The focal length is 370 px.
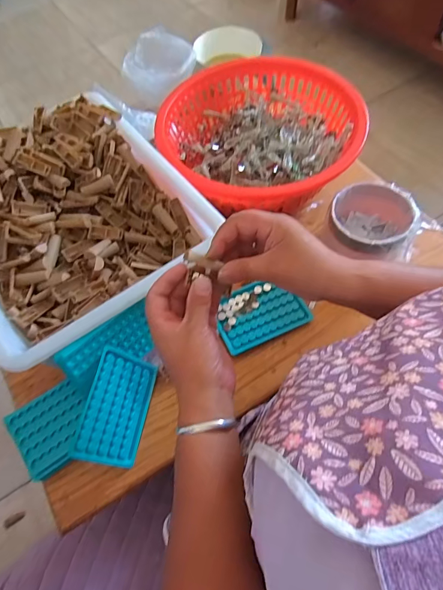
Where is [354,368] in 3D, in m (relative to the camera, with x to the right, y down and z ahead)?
(0.086, 0.048, 0.241)

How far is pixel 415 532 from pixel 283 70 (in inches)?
28.54

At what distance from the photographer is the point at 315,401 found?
226mm

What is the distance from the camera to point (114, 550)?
512 millimetres

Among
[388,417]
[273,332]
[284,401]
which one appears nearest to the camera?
[388,417]

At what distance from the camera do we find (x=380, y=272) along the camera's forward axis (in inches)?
13.92

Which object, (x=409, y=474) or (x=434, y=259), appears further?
(x=434, y=259)

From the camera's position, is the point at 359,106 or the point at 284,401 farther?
the point at 359,106

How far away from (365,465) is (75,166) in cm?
56.5

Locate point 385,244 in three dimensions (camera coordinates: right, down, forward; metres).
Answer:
(0.223, -0.067, 0.517)

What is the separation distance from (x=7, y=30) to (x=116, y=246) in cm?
205.0

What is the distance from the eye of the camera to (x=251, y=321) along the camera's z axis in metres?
0.552

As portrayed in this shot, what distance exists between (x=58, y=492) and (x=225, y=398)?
0.277m

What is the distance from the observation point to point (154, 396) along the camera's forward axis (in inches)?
20.18

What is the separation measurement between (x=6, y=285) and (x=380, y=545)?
1.746 feet

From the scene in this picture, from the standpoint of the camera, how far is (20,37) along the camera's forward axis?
187.1cm

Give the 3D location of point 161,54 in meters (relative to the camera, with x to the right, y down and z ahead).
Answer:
(-0.122, -0.486, 0.780)

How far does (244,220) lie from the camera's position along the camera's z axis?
0.353 m

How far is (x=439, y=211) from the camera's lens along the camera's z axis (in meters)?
1.324

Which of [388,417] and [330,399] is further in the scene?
[330,399]

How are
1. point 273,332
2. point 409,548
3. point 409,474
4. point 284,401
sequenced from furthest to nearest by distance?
point 273,332 → point 284,401 → point 409,474 → point 409,548

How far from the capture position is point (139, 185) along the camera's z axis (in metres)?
0.584

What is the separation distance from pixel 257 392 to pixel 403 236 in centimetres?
29.1
